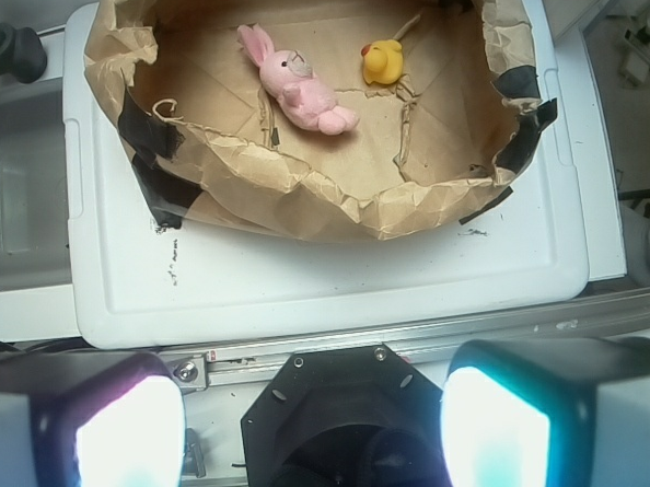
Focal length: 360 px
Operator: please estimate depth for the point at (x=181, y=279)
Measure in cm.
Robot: About 27.1 cm
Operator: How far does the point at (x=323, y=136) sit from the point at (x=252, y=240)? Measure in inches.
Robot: About 3.9 in
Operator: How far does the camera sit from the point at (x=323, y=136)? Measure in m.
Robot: About 0.286 m
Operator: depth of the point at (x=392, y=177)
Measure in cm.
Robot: About 28.7 cm
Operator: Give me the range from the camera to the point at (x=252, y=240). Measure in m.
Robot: About 0.276 m
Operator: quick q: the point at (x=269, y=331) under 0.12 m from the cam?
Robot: No
